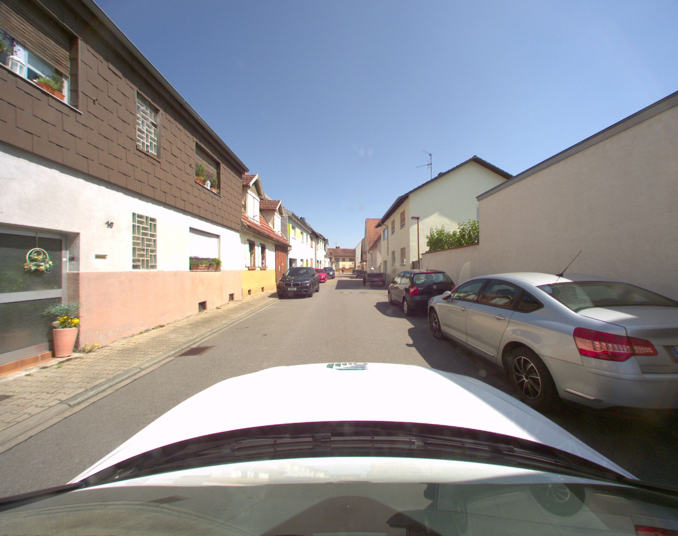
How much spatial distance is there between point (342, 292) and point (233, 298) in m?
6.23

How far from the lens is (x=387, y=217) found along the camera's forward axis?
2404cm

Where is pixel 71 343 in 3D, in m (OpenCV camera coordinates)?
(-4.56, 1.27, 4.26)

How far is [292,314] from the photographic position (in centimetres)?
837

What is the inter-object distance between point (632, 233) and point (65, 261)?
9586 millimetres

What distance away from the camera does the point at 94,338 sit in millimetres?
4623

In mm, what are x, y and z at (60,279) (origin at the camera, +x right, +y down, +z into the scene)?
(-4855, 212, 4351)

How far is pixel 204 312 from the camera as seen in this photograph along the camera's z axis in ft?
27.6

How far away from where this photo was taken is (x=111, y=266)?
5.04 m

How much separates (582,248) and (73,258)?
377 inches

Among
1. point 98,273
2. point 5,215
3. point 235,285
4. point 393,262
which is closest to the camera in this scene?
point 5,215

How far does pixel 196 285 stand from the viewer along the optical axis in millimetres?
8019

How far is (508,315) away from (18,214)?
22.3 ft

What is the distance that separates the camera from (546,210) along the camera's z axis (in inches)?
233

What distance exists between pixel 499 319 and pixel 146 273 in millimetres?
7161

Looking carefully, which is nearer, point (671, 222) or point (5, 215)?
point (5, 215)

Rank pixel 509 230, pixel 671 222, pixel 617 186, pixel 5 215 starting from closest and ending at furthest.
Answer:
pixel 5 215 → pixel 671 222 → pixel 617 186 → pixel 509 230

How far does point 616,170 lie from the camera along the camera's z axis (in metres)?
4.40

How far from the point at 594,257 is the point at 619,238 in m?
0.54

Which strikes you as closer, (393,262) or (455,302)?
(455,302)

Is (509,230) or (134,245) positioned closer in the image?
(134,245)

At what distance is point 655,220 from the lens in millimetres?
3861

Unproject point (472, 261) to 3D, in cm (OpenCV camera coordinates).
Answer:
(475, -19, 938)
